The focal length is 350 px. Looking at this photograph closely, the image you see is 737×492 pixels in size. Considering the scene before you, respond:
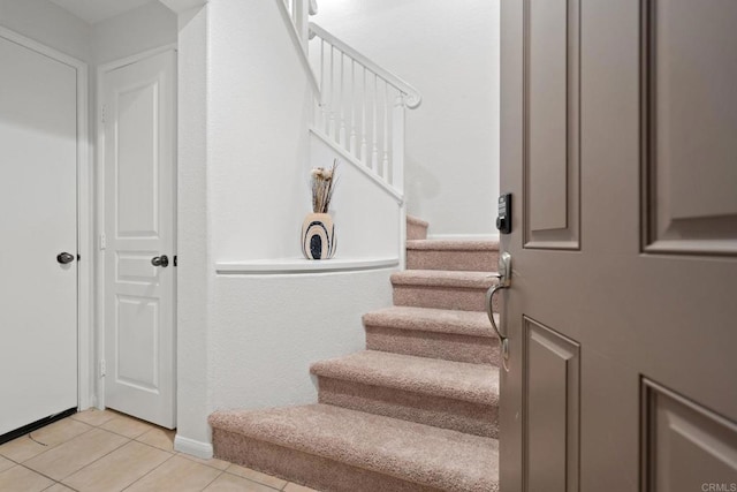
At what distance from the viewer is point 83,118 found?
2.12 meters

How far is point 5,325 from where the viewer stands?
179 centimetres

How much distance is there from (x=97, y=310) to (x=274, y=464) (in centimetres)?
152

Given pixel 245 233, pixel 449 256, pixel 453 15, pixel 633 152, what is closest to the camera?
pixel 633 152

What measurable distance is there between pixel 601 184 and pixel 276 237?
178 cm

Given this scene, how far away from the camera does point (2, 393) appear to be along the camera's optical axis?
177 centimetres

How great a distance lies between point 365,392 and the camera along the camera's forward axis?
1.67 metres

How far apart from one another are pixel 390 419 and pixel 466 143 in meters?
2.56

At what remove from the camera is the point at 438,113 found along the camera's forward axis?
337cm

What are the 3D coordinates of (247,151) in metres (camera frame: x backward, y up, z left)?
(-1.82, 0.49, 0.63)

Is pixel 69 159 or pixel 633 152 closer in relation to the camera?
pixel 633 152

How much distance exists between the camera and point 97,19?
2133 millimetres

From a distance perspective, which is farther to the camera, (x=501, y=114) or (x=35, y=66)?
(x=35, y=66)

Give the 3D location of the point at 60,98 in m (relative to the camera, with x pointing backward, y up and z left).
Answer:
(-2.03, 0.85, 1.78)

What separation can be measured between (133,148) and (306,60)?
47.6 inches

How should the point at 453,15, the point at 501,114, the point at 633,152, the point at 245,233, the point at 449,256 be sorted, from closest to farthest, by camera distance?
the point at 633,152
the point at 501,114
the point at 245,233
the point at 449,256
the point at 453,15

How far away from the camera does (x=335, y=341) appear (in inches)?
73.6

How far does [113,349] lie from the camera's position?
2100mm

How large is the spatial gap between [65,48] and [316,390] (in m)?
2.43

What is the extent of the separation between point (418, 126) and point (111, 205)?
103 inches

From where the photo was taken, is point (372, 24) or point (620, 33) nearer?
point (620, 33)

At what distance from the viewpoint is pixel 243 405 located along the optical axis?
5.42 ft

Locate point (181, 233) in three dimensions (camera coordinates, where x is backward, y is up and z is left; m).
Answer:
(-1.67, 0.06, 0.89)
